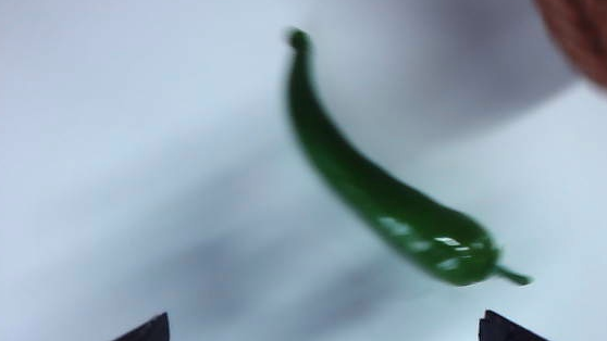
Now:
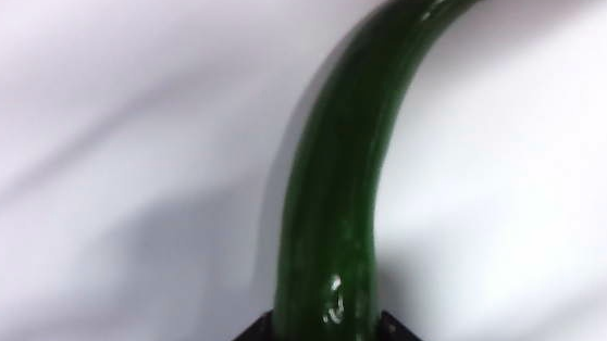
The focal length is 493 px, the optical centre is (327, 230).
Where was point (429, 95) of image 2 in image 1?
[442, 137]
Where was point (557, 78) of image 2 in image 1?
[516, 136]
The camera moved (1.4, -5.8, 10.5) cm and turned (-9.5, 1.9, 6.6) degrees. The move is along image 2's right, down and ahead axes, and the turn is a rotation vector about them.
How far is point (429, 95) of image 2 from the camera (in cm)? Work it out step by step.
Match in image 1: (442, 137)
Lens distortion: small
With the camera's turn undone = (442, 137) rotated by (9.5, -1.9, -6.6) degrees = (413, 37)
Parallax in y = 37 − 95 = -58 px
Pixels from centre = 37 − 230 = -193 px
Depth = (focal length × move down − pixels from centre × move ahead) / parallax = (493 × (-5.8) − (-193) × 10.5) / (-58) = (-2859.4 − (-2026.5)) / (-58) = -832.9 / (-58) = 14.4 cm
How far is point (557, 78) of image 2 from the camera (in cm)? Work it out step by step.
Match in image 1: (516, 136)
Lens distortion: small
With the camera's turn undone = (516, 136) rotated by (9.5, -1.9, -6.6) degrees = (489, 28)
Parallax in x = 489 − 557 = -68 px
Pixels from centre = 489 − 327 = 162 px
Depth = (focal length × move right − pixels from centre × move ahead) / parallax = (493 × 1.4 − 162 × 10.5) / (-68) = (690.2 − 1701) / (-68) = -1010.8 / (-68) = 14.9 cm
